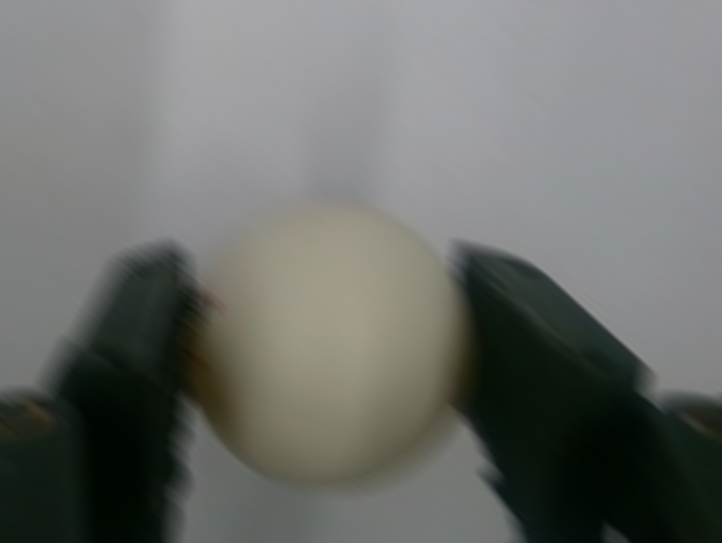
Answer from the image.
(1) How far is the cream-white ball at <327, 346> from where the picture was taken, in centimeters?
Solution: 7.4 centimetres
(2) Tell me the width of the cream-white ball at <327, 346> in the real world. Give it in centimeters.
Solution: 3.5 centimetres
